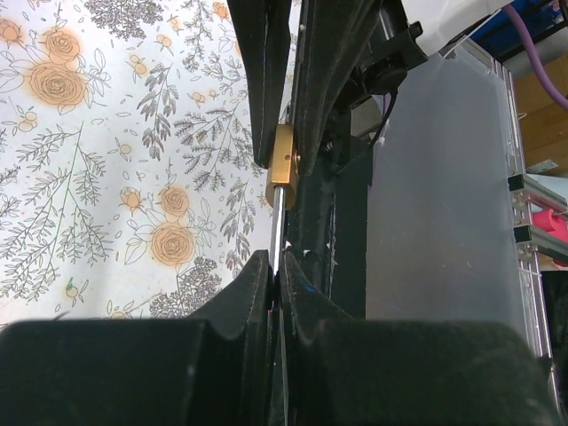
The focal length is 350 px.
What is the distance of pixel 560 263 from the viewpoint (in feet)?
2.477

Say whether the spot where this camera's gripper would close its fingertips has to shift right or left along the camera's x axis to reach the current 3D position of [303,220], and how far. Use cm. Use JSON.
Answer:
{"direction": "right", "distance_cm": 3.2}

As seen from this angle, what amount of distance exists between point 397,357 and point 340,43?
0.104 metres

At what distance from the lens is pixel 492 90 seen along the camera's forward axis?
75.3 cm

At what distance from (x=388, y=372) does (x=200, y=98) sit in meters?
0.379

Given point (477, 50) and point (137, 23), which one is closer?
point (137, 23)

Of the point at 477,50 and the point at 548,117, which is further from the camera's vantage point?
the point at 548,117

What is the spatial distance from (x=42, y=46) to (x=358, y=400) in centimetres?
38.2

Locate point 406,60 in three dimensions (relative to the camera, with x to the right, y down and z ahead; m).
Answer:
(0.136, -0.162, 0.360)

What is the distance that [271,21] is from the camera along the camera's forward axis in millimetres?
113

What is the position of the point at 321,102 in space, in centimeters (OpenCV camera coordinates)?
(1.6, -4.1, 12.4)

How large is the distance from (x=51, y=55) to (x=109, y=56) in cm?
4.9

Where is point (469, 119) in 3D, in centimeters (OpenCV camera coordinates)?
(37.1, -18.7, 66.6)

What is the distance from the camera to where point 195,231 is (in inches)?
13.16

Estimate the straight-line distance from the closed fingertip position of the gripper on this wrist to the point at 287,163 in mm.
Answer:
42

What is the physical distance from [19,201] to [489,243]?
0.663 m

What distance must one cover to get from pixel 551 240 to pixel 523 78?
1.859 metres

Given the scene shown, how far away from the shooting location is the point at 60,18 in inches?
12.43

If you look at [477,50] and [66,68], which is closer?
[66,68]

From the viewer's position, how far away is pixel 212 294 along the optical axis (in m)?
0.328

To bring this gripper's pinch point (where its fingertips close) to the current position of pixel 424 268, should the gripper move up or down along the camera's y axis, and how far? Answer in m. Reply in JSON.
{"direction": "down", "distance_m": 0.057}

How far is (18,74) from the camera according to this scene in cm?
28.7

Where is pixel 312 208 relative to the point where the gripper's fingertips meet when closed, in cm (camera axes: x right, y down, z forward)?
(4.4, -2.8, 26.7)

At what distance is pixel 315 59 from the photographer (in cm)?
11.4

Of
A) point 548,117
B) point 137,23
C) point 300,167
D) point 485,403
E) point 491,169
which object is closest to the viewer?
point 485,403

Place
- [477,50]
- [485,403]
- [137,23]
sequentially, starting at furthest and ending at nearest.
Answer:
[477,50] → [137,23] → [485,403]

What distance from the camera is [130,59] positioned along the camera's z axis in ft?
1.117
